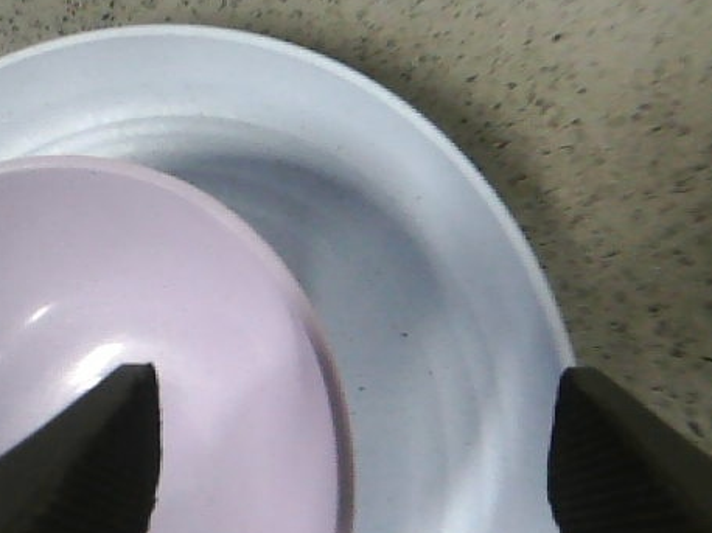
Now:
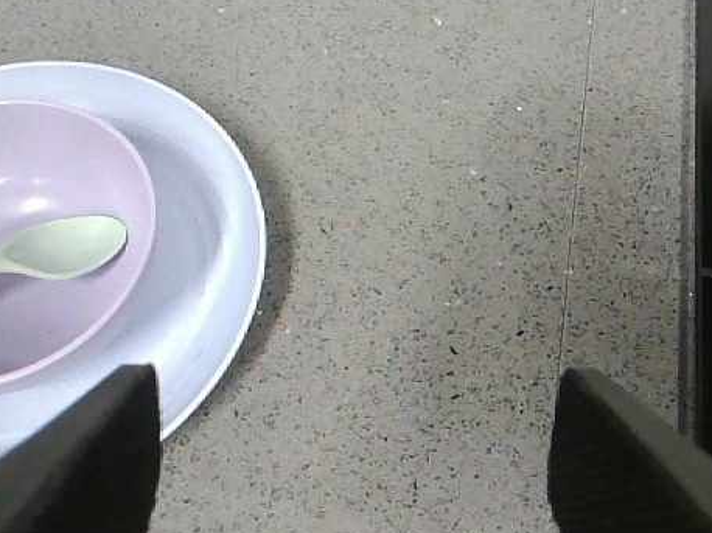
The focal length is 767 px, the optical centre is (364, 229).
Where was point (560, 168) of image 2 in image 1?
out of view
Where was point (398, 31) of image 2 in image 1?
out of view
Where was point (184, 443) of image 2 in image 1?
out of view
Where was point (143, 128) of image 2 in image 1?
[376, 175]
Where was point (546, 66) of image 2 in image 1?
out of view
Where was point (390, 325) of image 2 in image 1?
out of view
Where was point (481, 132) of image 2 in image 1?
out of view
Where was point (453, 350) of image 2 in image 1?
out of view
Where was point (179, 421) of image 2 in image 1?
out of view
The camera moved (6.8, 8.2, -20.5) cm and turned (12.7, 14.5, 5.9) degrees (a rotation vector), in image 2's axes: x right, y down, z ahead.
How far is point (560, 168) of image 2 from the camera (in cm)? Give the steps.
In image 1: out of view, so can't triangulate
Depth by eye ≈ 40.0 cm
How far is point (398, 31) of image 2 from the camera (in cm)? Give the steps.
In image 1: out of view, so can't triangulate
Depth by eye ≈ 45.6 cm
